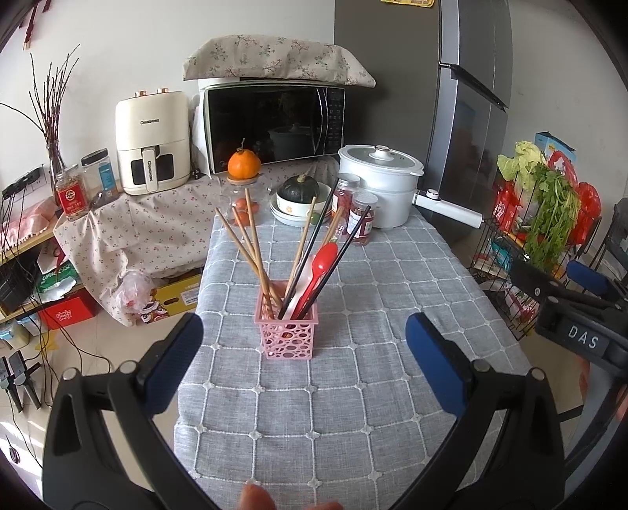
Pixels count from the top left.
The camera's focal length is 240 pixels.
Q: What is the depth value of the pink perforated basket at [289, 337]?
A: 300 mm.
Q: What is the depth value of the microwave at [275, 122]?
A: 626 mm.
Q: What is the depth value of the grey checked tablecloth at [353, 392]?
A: 287 mm.
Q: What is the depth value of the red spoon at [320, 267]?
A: 289 mm.
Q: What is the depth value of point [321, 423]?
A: 250 mm.
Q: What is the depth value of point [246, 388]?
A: 289 mm.
